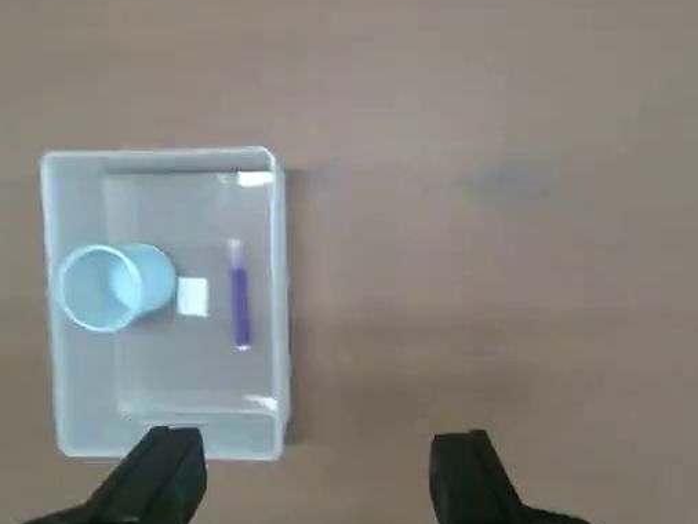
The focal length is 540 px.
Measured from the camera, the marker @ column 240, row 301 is 64.4 cm away.
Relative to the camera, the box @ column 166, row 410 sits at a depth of 66.1 cm.
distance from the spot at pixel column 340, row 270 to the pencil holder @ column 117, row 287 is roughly 27.4 cm
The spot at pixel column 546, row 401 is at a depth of 63.0 cm.
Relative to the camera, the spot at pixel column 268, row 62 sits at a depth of 62.5 cm.
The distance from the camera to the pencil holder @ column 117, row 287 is 65.5 cm.
